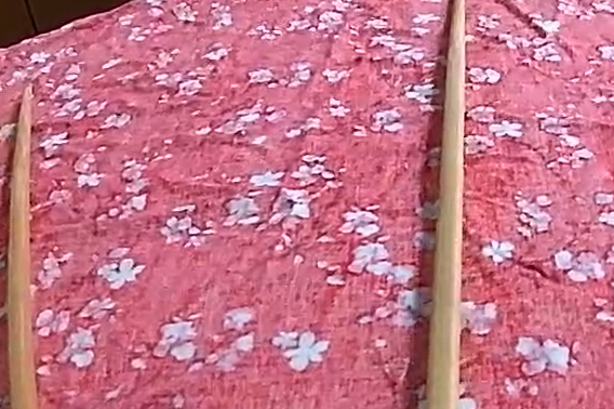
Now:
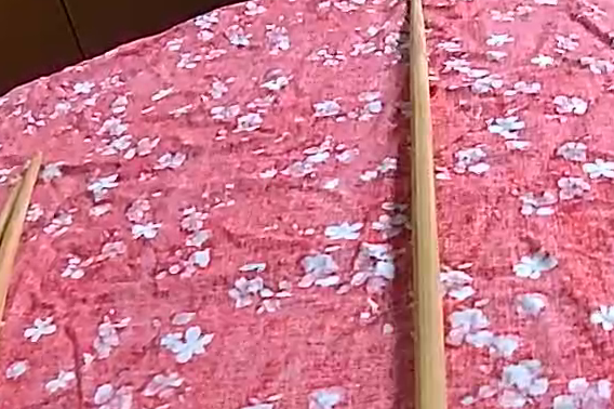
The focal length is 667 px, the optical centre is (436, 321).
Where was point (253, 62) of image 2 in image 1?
[197, 36]
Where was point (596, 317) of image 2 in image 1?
[487, 251]
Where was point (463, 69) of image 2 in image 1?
[387, 43]
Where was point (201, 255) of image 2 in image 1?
[138, 200]
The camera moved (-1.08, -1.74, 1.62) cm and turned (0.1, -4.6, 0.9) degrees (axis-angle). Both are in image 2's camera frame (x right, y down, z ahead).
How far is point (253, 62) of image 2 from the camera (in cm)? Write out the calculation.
Same point in image 1: (197, 36)
Lens distortion: too large to triangulate
Estimated depth ≈ 25.5 cm
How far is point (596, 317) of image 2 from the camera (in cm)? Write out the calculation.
Same point in image 1: (487, 251)
Lens distortion: small
Corrected for the turn = (487, 251) rotated by (-0.1, 4.6, -0.9) degrees = (540, 250)
Disparity in y = 250 − 317 = -67 px
Pixels from centre = 250 − 321 = -71 px
Depth = (focal length × move down − pixels from centre × move ahead) ÷ disparity = (667 × (-1.74) − (-71) × 1.62) ÷ (-67) = (-1160.58 − (-115.02)) ÷ (-67) = -1045.56 ÷ (-67) = 15.6 cm
